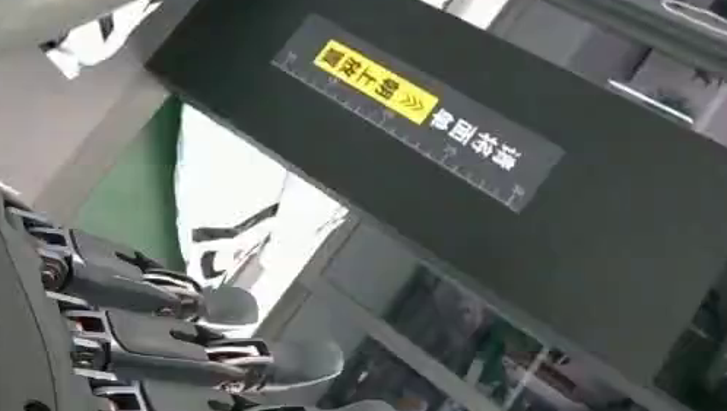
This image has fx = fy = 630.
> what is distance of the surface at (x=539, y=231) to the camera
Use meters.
0.370 m or so.
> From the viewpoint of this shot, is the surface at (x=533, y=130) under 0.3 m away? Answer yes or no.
No
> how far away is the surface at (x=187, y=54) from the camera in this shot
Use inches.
Around 18.4 in.
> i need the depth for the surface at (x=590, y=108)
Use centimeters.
Somewhere near 38.8 cm.
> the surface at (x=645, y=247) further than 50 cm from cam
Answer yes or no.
No
